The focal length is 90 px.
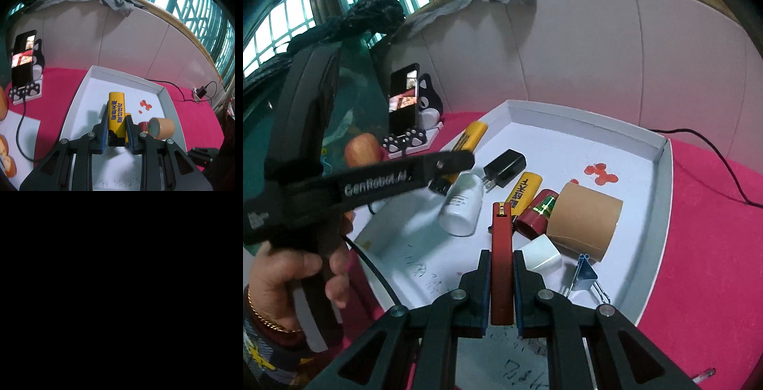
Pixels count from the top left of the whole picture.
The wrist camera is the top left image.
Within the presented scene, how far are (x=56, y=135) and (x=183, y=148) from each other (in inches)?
10.92

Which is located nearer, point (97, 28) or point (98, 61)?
point (97, 28)

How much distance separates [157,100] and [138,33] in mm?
224

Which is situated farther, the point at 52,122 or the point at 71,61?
the point at 71,61

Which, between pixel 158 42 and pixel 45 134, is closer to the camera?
pixel 45 134

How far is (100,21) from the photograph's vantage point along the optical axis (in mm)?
180

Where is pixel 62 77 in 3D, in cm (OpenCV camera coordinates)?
(-16.3, -5.7, 23.6)

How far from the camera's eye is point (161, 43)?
0.247 metres

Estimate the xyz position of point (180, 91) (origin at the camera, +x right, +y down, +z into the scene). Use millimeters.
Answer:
(338, -24, 390)

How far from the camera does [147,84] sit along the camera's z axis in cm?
27.8

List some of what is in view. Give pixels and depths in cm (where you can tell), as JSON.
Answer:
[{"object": "yellow lighter", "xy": [117, 116], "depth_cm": 11.6}, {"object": "white tray", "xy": [169, 100], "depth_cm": 24.9}, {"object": "pink cloth", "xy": [58, 95], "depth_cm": 19.2}, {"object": "stand", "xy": [37, 71]}]

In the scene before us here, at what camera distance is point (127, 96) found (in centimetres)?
25.4

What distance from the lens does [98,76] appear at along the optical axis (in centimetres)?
25.9

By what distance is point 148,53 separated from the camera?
0.896 feet

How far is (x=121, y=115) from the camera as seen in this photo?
0.116m

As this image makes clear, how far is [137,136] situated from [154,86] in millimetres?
241

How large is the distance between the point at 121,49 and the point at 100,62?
0.272ft

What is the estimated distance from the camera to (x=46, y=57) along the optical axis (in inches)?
8.50
